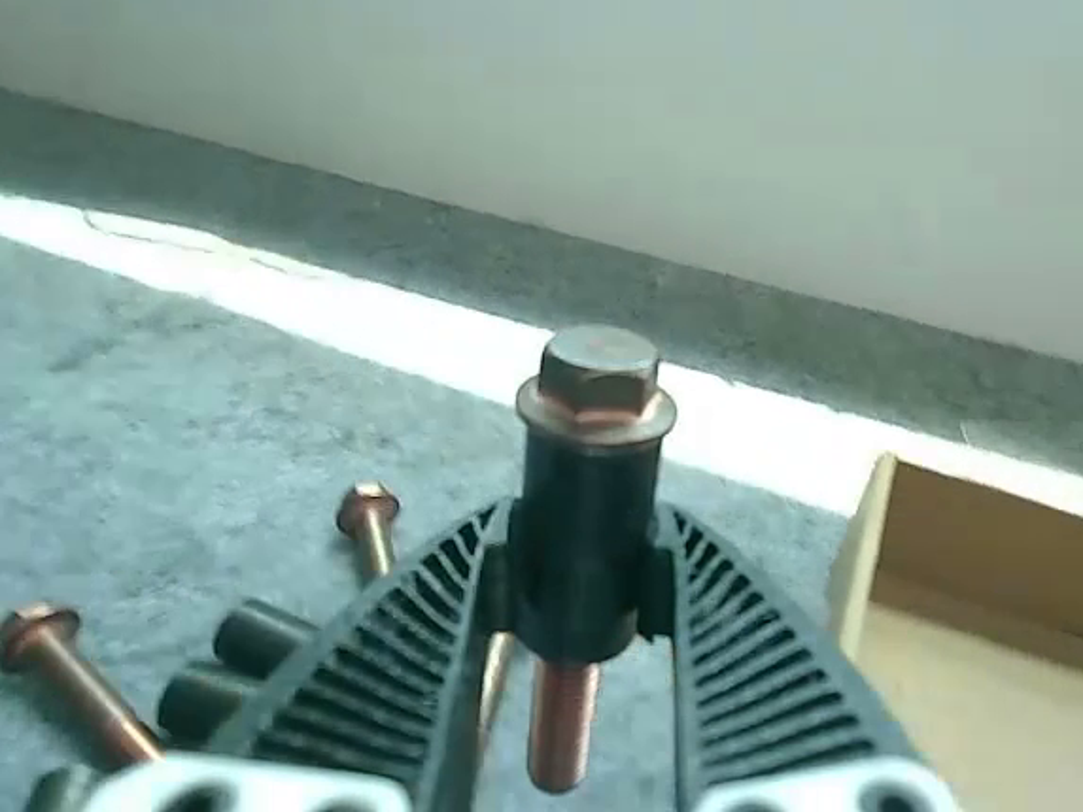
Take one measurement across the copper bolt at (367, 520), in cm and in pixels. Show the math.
Actual size ~ 2.9 cm
Edge pixels: (362, 572), (371, 482)
Size in pixels = sqrt((371 - 362)**2 + (572 - 482)**2) = 90 px
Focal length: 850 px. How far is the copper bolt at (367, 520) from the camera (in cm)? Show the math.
Depth = focal length * actual size / size in pixels = 850 * 2.9 / 90 = 27.4 cm
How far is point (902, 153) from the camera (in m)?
0.425
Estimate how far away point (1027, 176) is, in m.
0.412
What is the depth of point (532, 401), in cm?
11.0
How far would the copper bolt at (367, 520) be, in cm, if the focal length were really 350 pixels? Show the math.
Depth = focal length * actual size / size in pixels = 350 * 2.9 / 90 = 11.3 cm
